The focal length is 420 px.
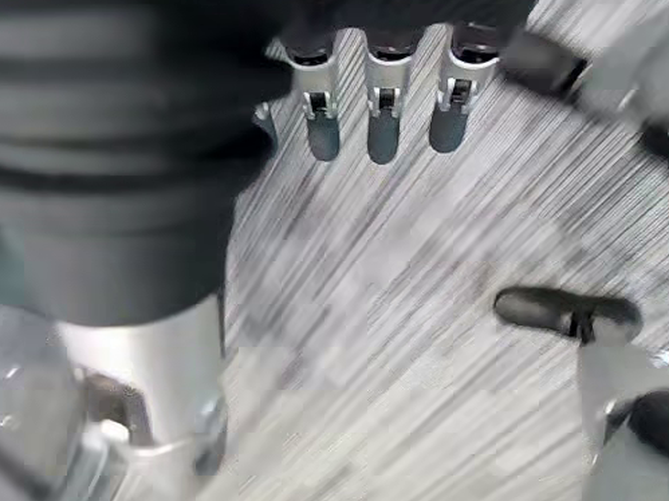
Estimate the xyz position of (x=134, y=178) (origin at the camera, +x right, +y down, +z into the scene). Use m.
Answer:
(-0.029, -0.010, 0.062)

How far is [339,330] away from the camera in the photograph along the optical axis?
767mm

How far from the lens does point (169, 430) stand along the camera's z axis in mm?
129

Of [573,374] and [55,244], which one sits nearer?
[55,244]

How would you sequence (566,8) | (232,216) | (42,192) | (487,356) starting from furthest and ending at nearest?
(487,356)
(566,8)
(232,216)
(42,192)

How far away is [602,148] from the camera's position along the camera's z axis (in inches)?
21.35

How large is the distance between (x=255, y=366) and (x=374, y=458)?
31.1 centimetres

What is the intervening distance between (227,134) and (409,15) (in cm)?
3.8

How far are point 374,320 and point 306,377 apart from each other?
0.679 feet

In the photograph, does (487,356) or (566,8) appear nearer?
(566,8)

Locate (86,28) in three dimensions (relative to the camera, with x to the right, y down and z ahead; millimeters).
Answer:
(-37, -34, 66)

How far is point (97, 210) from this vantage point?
63 mm

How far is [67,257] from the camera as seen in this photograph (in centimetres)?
6.9

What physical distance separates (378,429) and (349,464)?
133mm

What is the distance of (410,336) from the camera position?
0.724m

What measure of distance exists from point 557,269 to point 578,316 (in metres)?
0.073

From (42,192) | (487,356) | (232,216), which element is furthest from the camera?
(487,356)

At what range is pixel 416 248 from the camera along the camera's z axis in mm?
666

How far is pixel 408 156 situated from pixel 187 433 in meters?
0.545

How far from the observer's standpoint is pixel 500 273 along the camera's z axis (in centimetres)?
64.2

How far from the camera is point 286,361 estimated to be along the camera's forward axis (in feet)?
2.753

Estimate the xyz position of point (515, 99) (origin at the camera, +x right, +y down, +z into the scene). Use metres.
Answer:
(0.239, -0.199, 0.556)
